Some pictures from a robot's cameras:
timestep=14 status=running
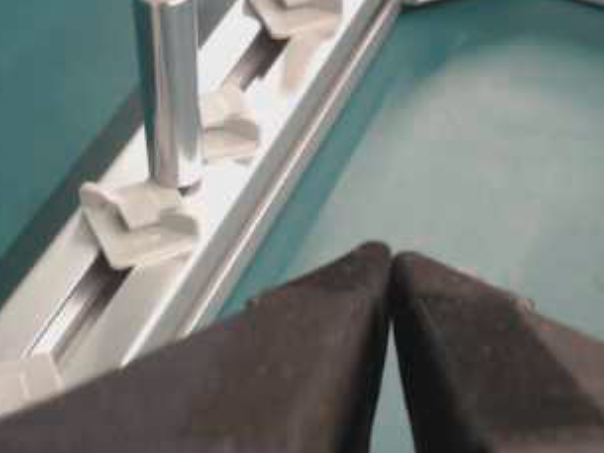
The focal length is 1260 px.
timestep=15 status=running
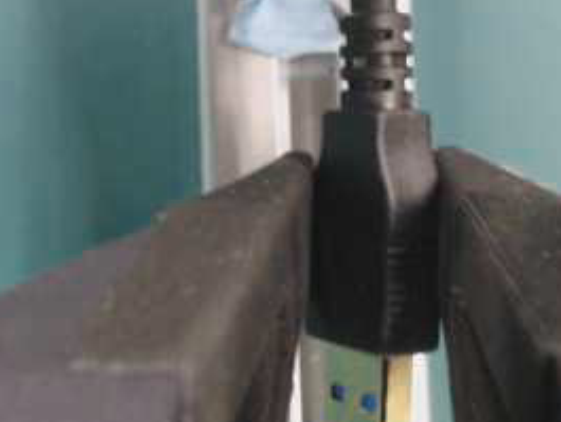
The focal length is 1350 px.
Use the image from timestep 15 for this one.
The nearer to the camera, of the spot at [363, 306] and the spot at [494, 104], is the spot at [363, 306].
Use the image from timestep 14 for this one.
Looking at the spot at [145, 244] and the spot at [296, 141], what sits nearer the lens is the spot at [145, 244].
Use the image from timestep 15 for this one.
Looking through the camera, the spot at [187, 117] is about twenty-one centimetres away.
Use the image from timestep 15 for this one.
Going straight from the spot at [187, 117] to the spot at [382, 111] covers six centimetres.
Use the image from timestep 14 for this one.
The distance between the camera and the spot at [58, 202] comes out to thirty-two centimetres.
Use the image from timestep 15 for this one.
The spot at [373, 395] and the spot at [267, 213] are four centimetres apart.
